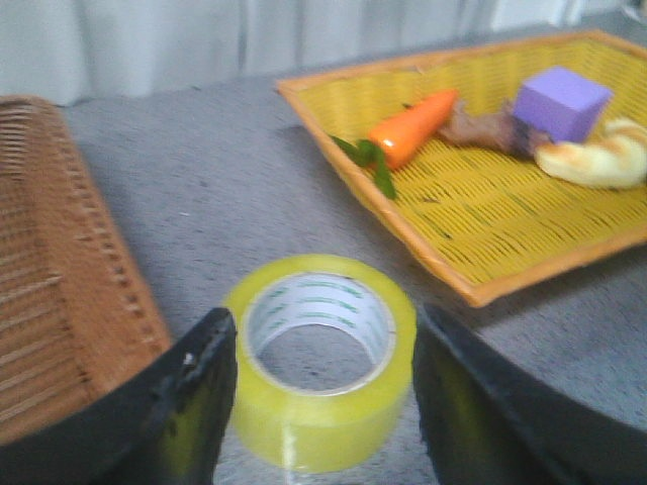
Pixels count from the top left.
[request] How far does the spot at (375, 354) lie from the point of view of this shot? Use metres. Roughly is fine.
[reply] Approx. 0.31 metres.
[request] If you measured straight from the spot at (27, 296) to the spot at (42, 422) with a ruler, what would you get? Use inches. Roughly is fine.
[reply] Approx. 4 inches.
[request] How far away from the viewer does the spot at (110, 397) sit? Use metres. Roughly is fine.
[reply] Approx. 0.07 metres.
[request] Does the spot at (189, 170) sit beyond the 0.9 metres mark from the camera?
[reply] No.
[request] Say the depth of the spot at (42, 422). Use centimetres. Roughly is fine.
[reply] Approx. 25 centimetres.
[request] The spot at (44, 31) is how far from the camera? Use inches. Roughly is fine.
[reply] Approx. 19 inches.
